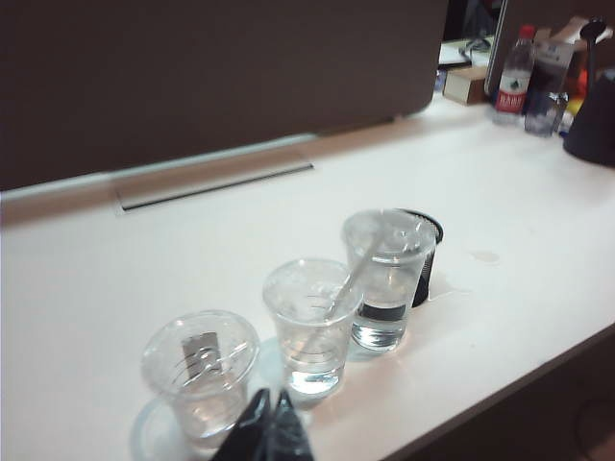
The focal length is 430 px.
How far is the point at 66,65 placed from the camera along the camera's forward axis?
2.336 feet

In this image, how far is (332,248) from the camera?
2.213ft

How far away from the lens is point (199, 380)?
1.188 feet

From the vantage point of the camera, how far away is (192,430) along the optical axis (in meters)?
0.378

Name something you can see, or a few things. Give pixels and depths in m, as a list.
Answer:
- straw [348,282]: 0.416 m

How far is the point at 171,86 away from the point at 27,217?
336 mm

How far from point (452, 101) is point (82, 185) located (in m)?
0.994

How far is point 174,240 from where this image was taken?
68.7 centimetres

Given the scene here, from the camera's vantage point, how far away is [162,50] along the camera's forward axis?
77.0 cm

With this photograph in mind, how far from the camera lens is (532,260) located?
651 millimetres

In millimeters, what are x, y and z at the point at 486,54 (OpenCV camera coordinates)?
(571, -593, 1465)

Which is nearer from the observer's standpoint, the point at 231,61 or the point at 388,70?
the point at 231,61

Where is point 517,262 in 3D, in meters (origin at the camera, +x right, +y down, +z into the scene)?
(0.297, 0.046, 0.646)

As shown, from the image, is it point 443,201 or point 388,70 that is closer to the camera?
point 443,201

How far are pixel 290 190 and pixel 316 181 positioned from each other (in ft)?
0.210

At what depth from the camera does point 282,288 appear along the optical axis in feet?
1.363

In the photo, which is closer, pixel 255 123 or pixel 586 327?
pixel 586 327

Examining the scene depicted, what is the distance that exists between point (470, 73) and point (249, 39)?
2.307 ft
